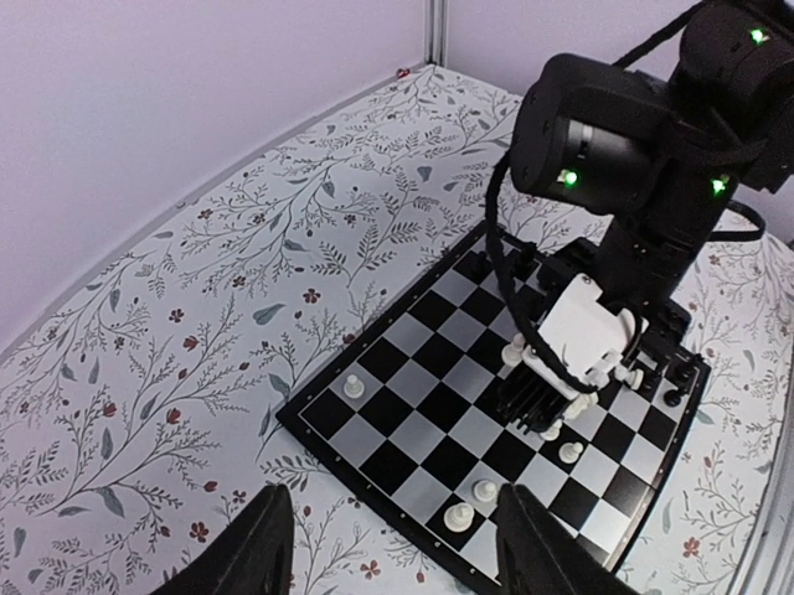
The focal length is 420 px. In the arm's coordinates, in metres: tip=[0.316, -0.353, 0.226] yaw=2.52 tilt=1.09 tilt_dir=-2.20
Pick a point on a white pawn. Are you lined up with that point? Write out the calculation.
White pawn: pixel (354, 387)
Spot straight below the gripper: (395, 544)
Offset right in the image ≈ -0.031 m
Offset up in the image ≈ 0.116 m
Image right, in the arm's axes = (cos(yaw), sin(yaw)) = (cos(2.52), sin(2.52)) = (-0.813, 0.582)
Image up, in the arm's axes = (-sin(yaw), cos(yaw)) = (-0.582, -0.813)
Move = offset right × image right + offset up × image up = -0.031 × (-0.813, 0.582) + 0.116 × (-0.582, -0.813) = (-0.042, -0.112) m
Goal = tip + move = (0.316, -0.353) + (-0.042, -0.112) = (0.274, -0.465) m
Distance to move = √((-0.042)² + (-0.112)²) = 0.120 m
Lined up (within 0.02 m)? 0.120 ≥ 0.02, so no
